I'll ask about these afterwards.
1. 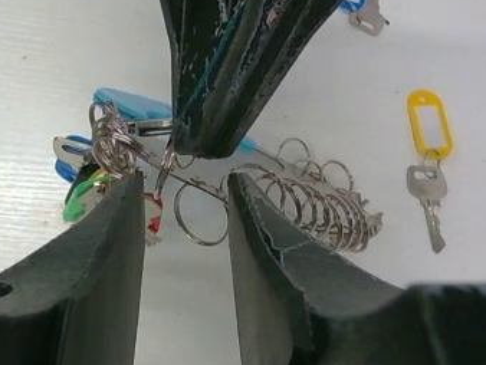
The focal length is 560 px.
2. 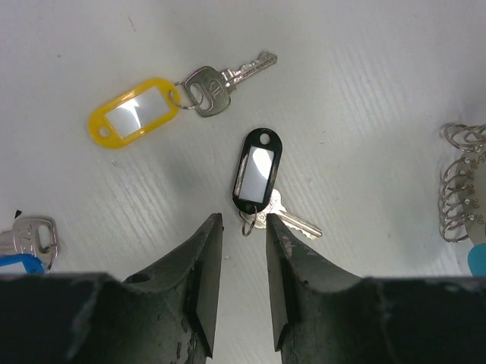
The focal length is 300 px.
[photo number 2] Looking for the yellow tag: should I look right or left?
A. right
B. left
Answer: B
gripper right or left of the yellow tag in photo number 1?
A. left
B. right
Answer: A
